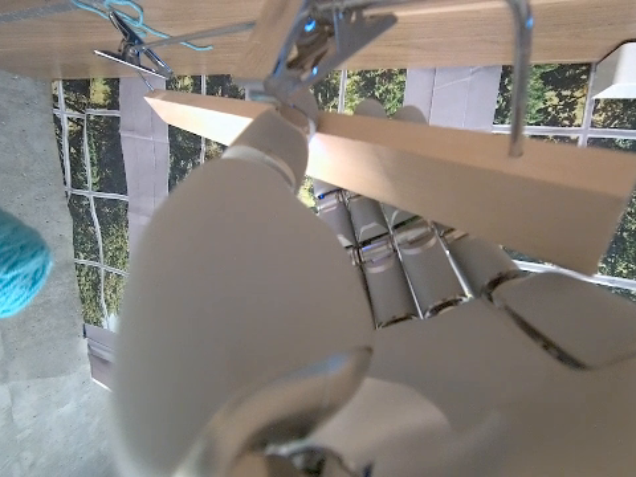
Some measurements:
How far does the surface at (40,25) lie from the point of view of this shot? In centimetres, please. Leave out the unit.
52.8

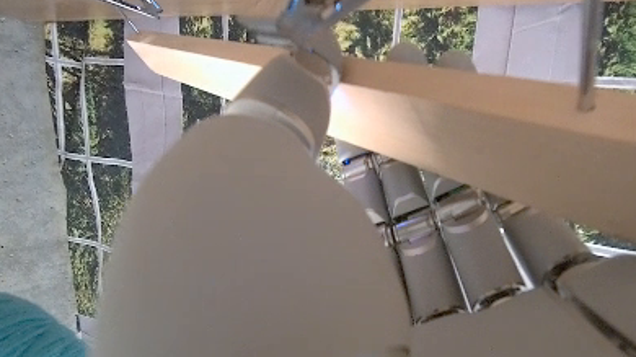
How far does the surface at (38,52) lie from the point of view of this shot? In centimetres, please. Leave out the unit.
104.3

